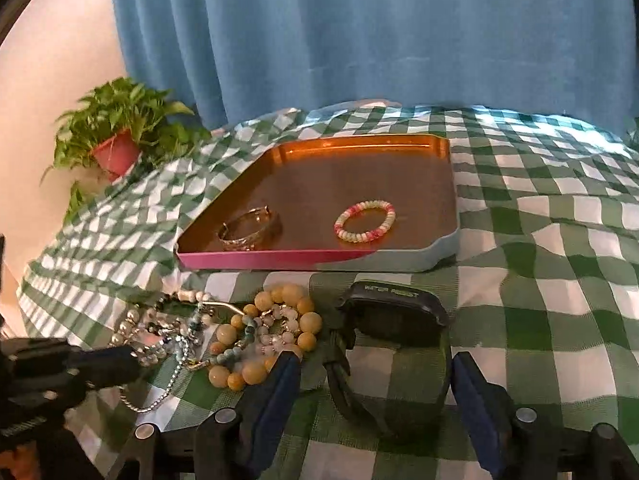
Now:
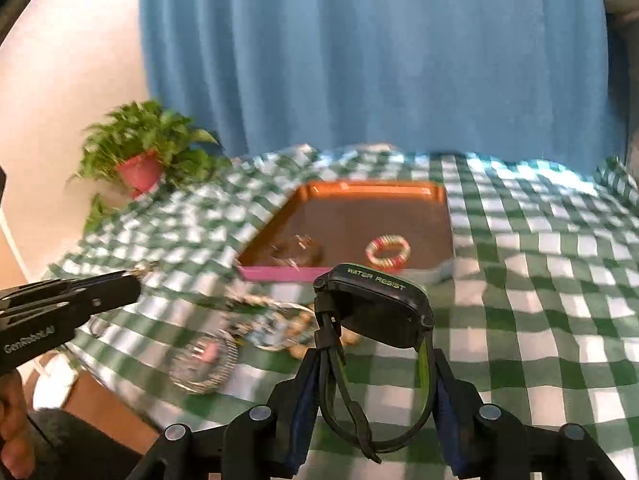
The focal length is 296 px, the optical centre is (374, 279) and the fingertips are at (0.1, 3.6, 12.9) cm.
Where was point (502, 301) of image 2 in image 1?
[531, 296]
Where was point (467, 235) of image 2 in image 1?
[477, 197]
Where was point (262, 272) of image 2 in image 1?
[204, 259]
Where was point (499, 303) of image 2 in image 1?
[526, 300]
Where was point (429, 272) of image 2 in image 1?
[422, 251]
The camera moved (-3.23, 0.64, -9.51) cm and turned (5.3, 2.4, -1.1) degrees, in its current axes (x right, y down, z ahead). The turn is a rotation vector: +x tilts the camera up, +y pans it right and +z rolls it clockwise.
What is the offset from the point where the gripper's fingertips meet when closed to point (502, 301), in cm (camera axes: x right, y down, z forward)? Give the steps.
Match in image 1: (531, 296)
Lens distortion: large, but it mostly cancels out here
With the camera's turn undone = (531, 296) rotated by (-5.3, -2.4, 1.1) degrees = (516, 326)
Parallax in y = 326 − 301 = 25 px
Pixels from centre = 326 − 279 = 47 px
Depth = (focal length × move down − pixels from centre × move ahead) / parallax = (296 × 0.64 − 47 × (-9.51)) / 25 = (189.44 − (-446.97)) / 25 = 636.41 / 25 = 25.5 cm
Right of the camera ≈ 11.8 cm
Down from the camera ≈ 2.0 cm
Offset = (right, down, depth) − fingertips = (11.8, 2.0, 25.5) − (0.1, 3.6, 12.9) = (11.7, -1.6, 12.6) cm
Would the fingertips close on that exact spot? no
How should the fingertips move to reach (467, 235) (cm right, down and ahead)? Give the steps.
Match in image 1: (477, 197)
Lens distortion: small
With the camera's turn undone = (477, 197) rotated by (-5.3, -2.4, 1.1) degrees = (463, 229)
Parallax in y = 229 − 235 = -6 px, too small to triangulate
Estimated depth ≈ 35.5 cm
Right of the camera ≈ 11.7 cm
Down from the camera ≈ -5.5 cm
Offset = (right, down, depth) − fingertips = (11.7, -5.5, 35.5) − (0.1, 3.6, 12.9) = (11.6, -9.1, 22.6) cm
Would the fingertips close on that exact spot? no
